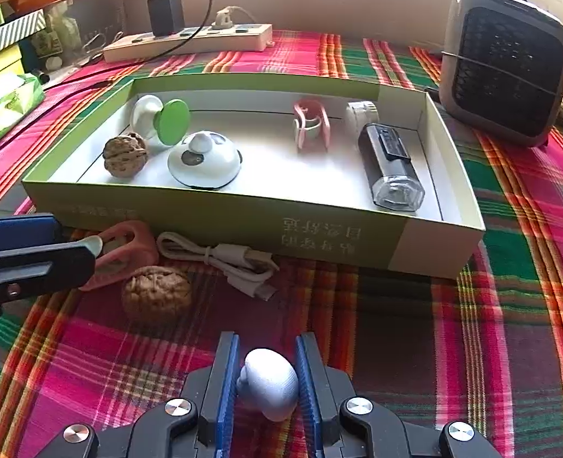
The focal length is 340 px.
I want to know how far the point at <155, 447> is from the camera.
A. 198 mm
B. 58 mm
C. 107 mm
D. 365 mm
B. 58 mm
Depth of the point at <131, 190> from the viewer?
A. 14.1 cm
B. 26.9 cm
A. 14.1 cm
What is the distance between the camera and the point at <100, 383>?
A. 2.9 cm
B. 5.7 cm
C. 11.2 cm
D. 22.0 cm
C. 11.2 cm
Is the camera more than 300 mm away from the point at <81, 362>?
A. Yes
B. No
B. No
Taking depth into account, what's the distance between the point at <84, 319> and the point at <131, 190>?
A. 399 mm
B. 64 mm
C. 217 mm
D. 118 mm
B. 64 mm
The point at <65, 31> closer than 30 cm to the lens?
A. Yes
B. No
B. No
